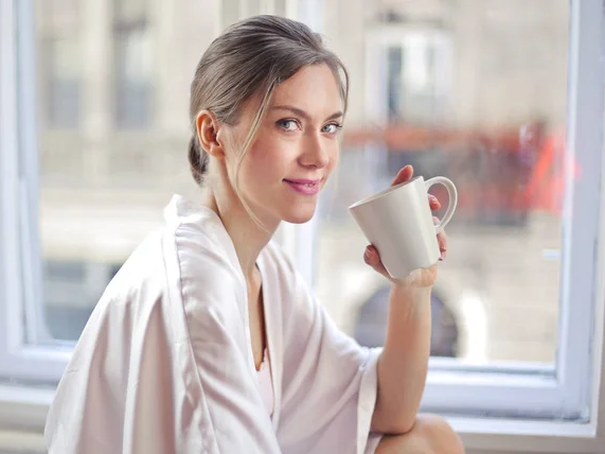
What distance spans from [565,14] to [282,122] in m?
0.73

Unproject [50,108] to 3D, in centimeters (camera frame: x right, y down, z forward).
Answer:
(-57, -27, 156)

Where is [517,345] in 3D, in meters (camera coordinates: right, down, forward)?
(0.46, 0.25, 1.48)

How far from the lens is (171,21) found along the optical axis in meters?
1.47

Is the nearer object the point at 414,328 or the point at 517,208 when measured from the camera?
the point at 414,328

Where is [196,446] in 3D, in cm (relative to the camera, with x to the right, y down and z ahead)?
(-13, 26, 83)

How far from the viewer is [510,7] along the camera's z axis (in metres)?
1.37

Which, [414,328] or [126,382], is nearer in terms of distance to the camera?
[126,382]

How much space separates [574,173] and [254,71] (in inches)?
28.4

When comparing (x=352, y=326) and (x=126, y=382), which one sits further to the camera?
(x=352, y=326)

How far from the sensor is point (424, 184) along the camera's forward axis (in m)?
0.92

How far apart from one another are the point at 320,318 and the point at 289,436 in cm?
21

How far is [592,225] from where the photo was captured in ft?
4.36

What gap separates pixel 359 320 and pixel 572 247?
18.6 inches

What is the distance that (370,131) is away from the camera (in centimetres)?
144

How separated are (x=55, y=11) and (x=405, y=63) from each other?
0.78m

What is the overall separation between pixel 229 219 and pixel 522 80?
0.72 metres

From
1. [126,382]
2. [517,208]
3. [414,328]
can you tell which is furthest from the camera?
[517,208]

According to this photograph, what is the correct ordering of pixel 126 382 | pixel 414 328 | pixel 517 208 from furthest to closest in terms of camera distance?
pixel 517 208
pixel 414 328
pixel 126 382

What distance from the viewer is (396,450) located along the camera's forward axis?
1109mm

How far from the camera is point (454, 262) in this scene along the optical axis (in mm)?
1503

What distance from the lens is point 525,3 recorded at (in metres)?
1.36

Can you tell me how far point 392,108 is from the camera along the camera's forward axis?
56.0 inches
